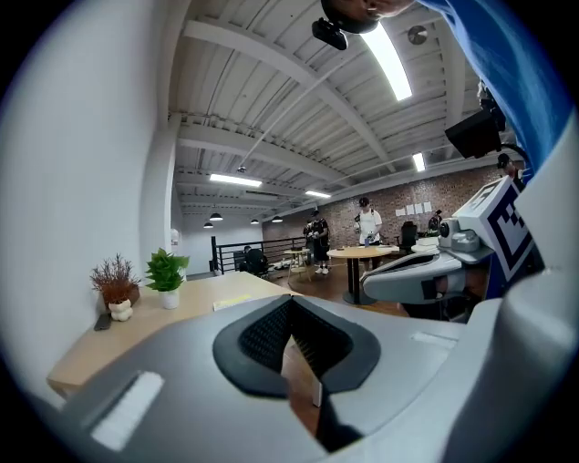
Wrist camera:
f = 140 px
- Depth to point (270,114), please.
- It's 180.3 centimetres away.
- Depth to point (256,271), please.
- It's 333.3 centimetres away.
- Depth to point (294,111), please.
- It's 179.6 centimetres away.
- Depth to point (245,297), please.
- It's 64.9 centimetres away.
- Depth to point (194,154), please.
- It's 241.3 centimetres away.
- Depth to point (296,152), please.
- It's 297.4 centimetres away.
